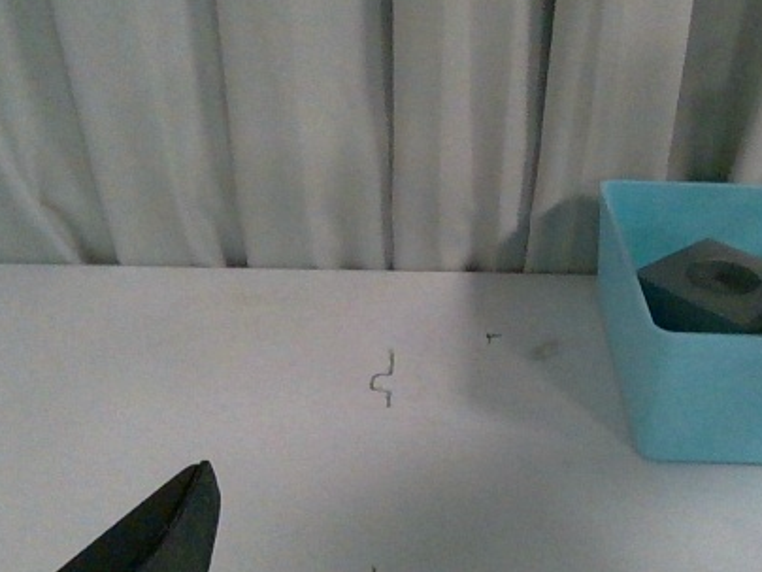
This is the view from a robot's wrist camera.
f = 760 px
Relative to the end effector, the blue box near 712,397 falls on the right.
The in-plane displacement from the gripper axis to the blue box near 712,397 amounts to 15cm to the right and 20cm down.
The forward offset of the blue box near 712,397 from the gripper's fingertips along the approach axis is 28cm.
